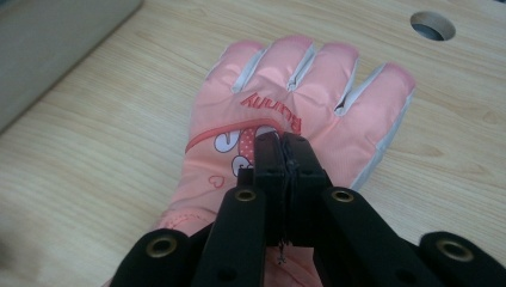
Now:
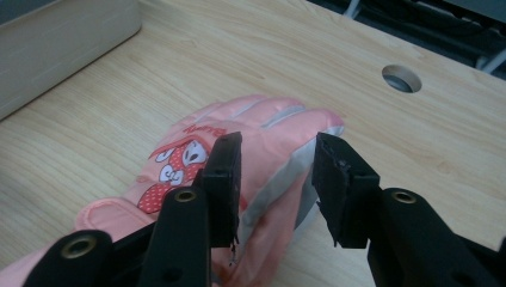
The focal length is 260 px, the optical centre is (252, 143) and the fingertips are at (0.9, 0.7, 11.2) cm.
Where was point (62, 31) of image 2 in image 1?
[64, 11]
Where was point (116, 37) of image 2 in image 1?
[119, 13]
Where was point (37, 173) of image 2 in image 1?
[67, 169]
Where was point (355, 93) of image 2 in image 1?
[384, 48]
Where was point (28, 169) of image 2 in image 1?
[56, 165]
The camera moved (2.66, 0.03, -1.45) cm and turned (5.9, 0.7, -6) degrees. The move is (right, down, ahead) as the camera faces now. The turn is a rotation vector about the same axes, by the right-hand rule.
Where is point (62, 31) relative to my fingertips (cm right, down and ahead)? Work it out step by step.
Match in image 1: (64, 11)
Lens distortion: small
Corrected for the turn = (64, 11) rotated by (-5.9, -0.7, 6) degrees = (81, 24)
Shift in x = 81 - 62 = 19 px
Pixels from centre = 81 - 252 = -171 px
Depth = (focal length × move right - pixels from centre × move ahead) / shift = (260 × 2.66 - (-171) × (-1.45)) / 19 = (691.6 - 247.95) / 19 = 443.65 / 19 = 23.3 cm
Right of the camera ≈ -17.2 cm
Down from the camera ≈ -10.1 cm
From the fingertips = (right, down, depth) - fingertips = (-17.2, -10.1, 23.3) - (0.9, 0.7, 11.2) = (-18.1, -10.8, 12.1) cm
Would closing now pinch that exact spot? no
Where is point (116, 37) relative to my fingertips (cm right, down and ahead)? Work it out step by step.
Match in image 1: (119, 13)
Lens distortion: small
Corrected for the turn = (119, 13) rotated by (-5.9, -0.7, 6) degrees = (134, 32)
Shift in x = 134 - 116 = 18 px
Pixels from centre = 134 - 252 = -118 px
Depth = (focal length × move right - pixels from centre × move ahead) / shift = (260 × 2.66 - (-118) × (-1.45)) / 18 = (691.6 - 171.1) / 18 = 520.5 / 18 = 28.9 cm
Right of the camera ≈ -15.3 cm
Down from the camera ≈ -11.8 cm
From the fingertips = (right, down, depth) - fingertips = (-15.3, -11.8, 28.9) - (0.9, 0.7, 11.2) = (-16.2, -12.5, 17.7) cm
Would closing now pinch that exact spot? no
